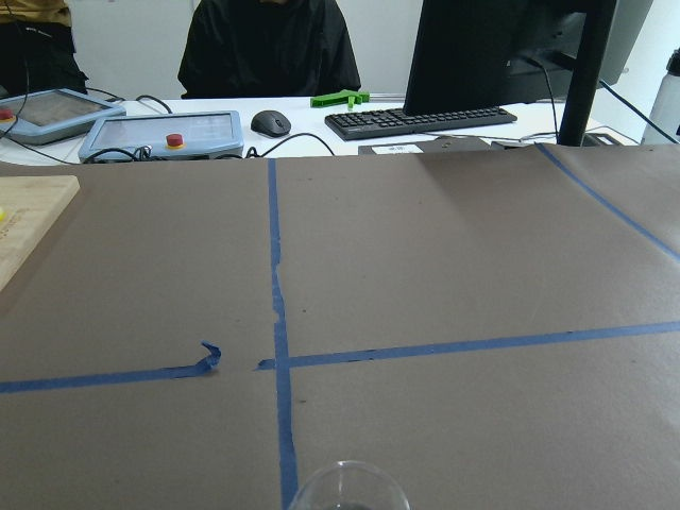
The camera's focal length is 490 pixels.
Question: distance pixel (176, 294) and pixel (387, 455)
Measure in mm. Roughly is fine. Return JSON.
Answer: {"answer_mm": 229}

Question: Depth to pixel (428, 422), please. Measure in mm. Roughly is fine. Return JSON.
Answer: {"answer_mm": 319}

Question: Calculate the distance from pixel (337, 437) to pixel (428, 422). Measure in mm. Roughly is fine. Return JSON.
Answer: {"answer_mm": 61}

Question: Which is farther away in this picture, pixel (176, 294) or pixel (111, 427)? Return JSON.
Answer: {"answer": "pixel (176, 294)"}

